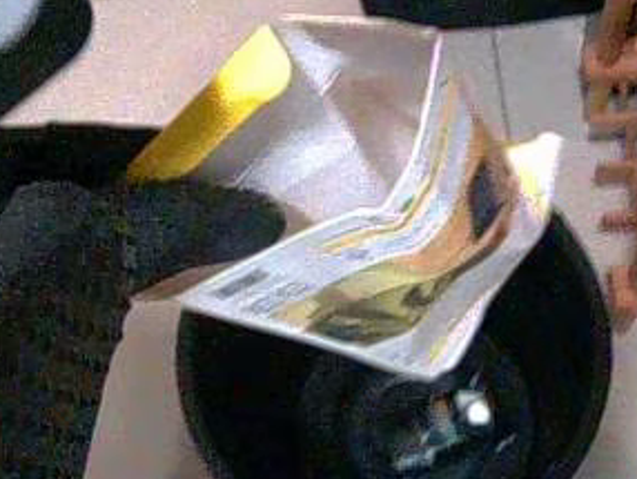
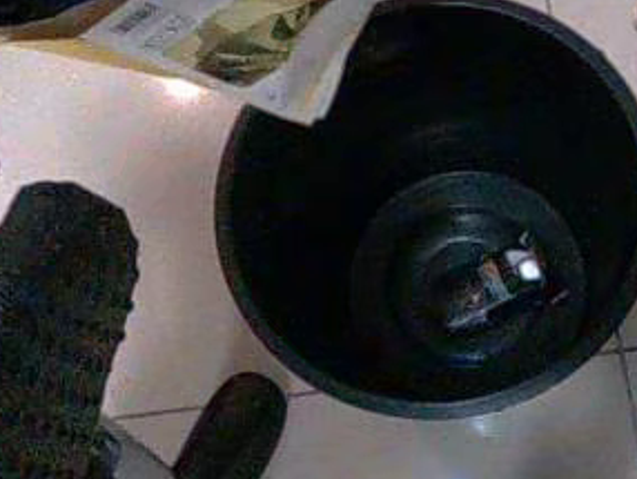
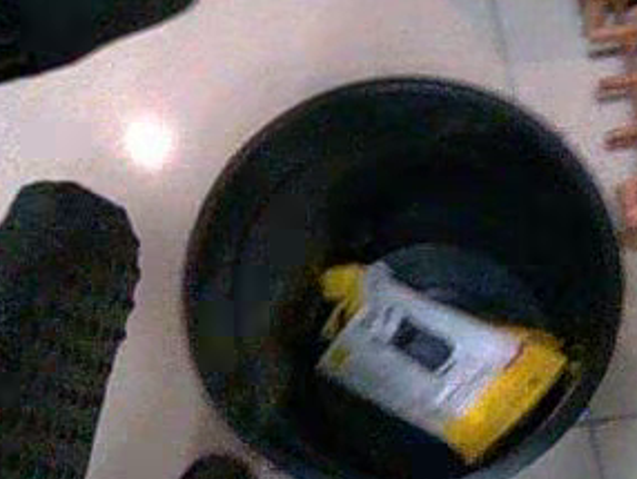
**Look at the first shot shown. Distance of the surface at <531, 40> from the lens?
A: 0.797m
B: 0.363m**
A

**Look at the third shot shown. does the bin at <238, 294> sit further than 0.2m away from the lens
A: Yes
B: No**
A

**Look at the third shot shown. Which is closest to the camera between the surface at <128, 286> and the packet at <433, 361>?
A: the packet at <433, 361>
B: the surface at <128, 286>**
B

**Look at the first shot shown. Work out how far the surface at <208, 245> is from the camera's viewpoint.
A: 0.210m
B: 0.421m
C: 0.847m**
A

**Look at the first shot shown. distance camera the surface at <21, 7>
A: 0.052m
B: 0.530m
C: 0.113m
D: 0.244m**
C

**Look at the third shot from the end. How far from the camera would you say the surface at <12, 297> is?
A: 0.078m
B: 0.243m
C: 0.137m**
A

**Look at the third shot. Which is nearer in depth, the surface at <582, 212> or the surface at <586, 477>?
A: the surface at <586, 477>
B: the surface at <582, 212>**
B

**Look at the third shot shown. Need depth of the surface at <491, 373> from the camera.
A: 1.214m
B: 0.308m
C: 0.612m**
C

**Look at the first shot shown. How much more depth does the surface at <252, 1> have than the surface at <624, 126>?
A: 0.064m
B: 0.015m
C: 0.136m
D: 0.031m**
C

